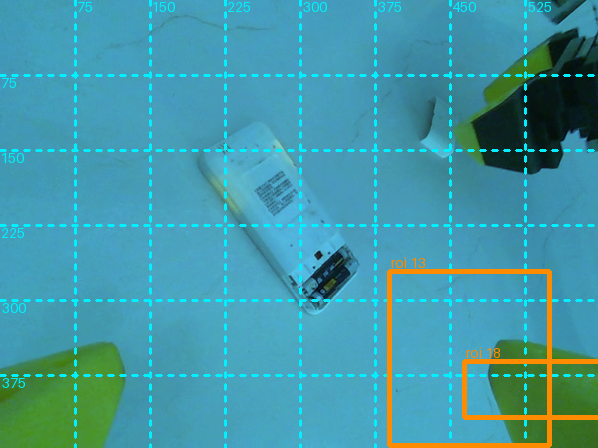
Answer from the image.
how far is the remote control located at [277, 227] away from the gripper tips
0.144 meters
